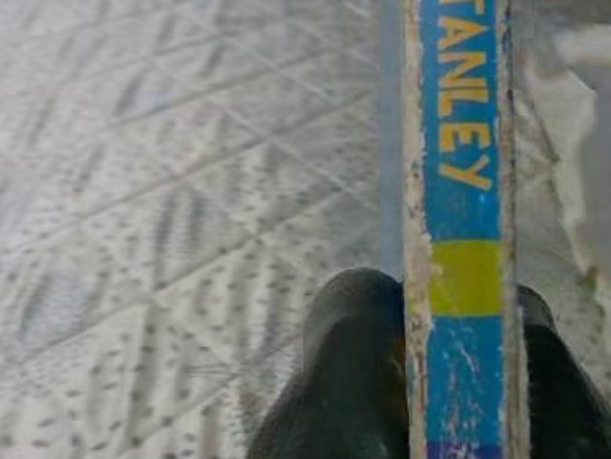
[request] As seen in the photo, which lies farther from the camera: the spot at pixel (x=191, y=313) or the spot at pixel (x=228, y=31)?
[reply] The spot at pixel (x=228, y=31)
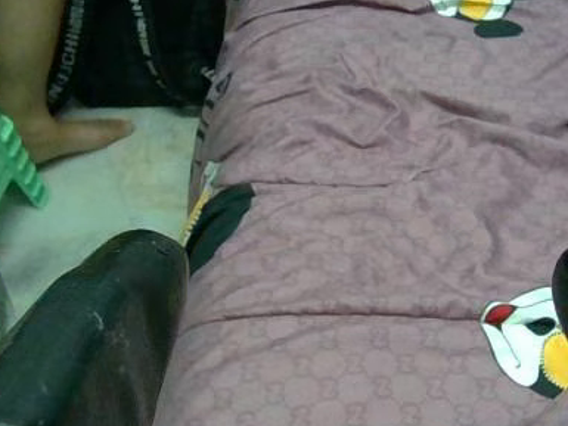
[request] As seen in the photo, which lies farther from the camera: the spot at pixel (x=441, y=211) or the spot at pixel (x=164, y=3)?
[reply] The spot at pixel (x=164, y=3)
